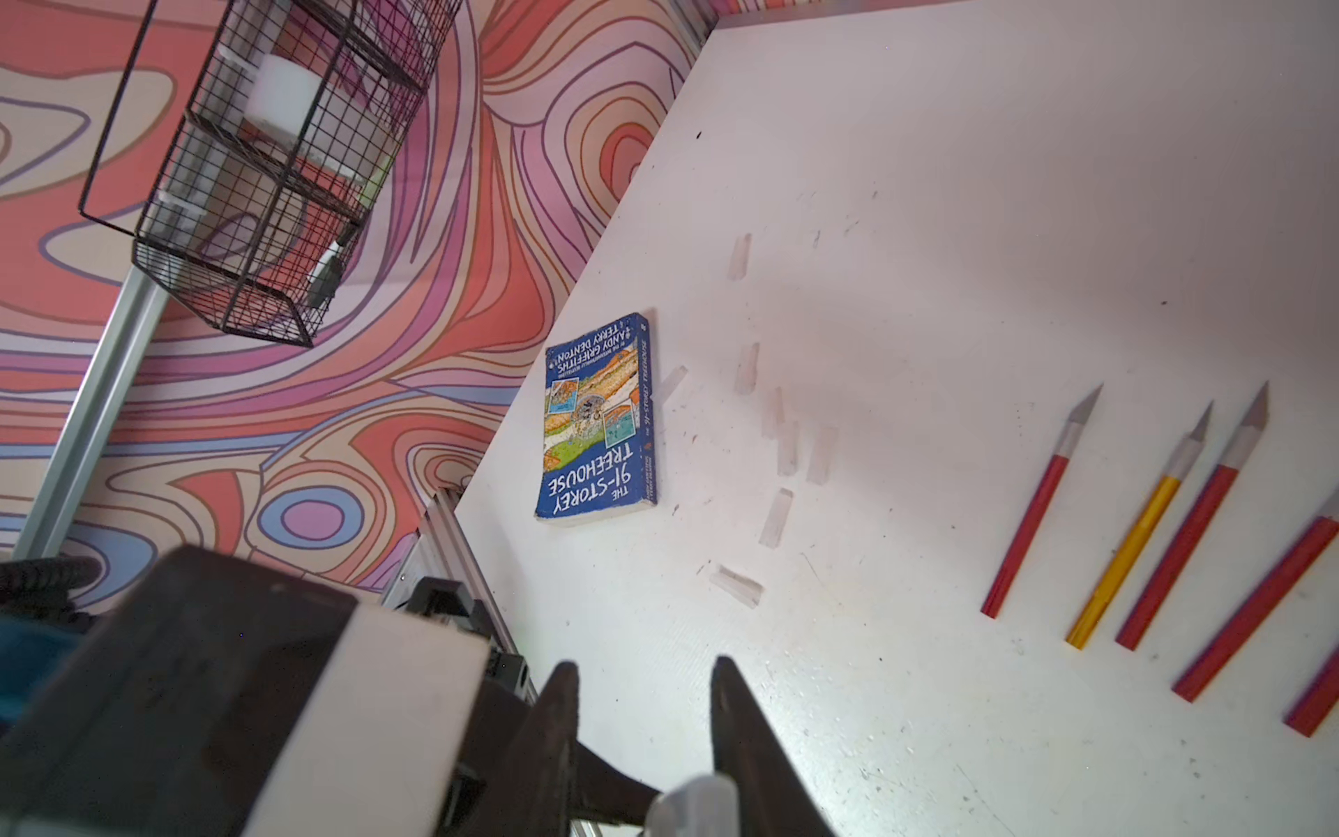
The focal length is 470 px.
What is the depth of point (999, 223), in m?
0.33
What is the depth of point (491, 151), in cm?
58.5
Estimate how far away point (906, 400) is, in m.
0.34
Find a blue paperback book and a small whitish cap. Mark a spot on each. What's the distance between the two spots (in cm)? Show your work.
Blue paperback book: pixel (597, 370), depth ≈ 52.2 cm
Small whitish cap: pixel (1081, 411), depth ≈ 27.3 cm
Gap across the image ≈ 31.3 cm
Depth gap = 52.2 - 27.3 = 24.9 cm
Distance = √(gap across the image² + depth gap²) = √(31.3² + 24.9²) = 40.0 cm
